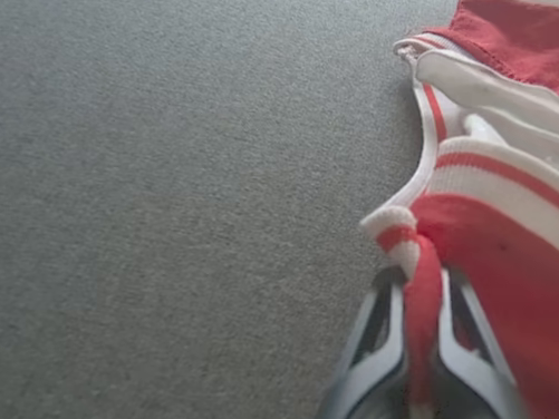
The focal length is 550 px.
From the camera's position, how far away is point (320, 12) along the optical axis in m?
0.24

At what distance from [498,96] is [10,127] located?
15.2cm

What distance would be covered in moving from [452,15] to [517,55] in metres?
0.05

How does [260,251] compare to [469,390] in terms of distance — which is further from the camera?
[260,251]

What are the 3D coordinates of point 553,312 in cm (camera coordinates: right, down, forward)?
(6.4, 2.5, 11.8)

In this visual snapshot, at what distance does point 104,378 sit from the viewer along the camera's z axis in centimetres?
13.5

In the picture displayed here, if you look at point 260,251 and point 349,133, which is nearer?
point 260,251

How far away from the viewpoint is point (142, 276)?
0.15m

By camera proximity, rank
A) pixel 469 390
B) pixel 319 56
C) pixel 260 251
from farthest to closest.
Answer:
pixel 319 56 > pixel 260 251 > pixel 469 390

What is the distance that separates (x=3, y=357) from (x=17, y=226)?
0.04 metres

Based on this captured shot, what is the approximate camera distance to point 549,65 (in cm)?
21.5

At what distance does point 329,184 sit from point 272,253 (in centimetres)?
3.0

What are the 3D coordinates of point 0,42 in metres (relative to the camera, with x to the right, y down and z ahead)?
(-0.095, -0.058, 0.214)

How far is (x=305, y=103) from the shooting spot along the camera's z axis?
197 millimetres

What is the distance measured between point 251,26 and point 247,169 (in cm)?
8.3

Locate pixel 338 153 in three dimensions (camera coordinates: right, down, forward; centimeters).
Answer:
(1.9, -1.9, 18.0)

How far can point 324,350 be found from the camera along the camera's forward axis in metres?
0.14

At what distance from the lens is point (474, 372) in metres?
0.07

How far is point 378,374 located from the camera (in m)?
0.08

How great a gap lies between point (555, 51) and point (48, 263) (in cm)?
20.6

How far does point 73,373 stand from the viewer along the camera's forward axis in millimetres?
135

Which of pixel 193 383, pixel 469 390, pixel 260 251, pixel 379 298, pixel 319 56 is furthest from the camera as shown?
pixel 319 56

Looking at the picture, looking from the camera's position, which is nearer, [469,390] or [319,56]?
[469,390]
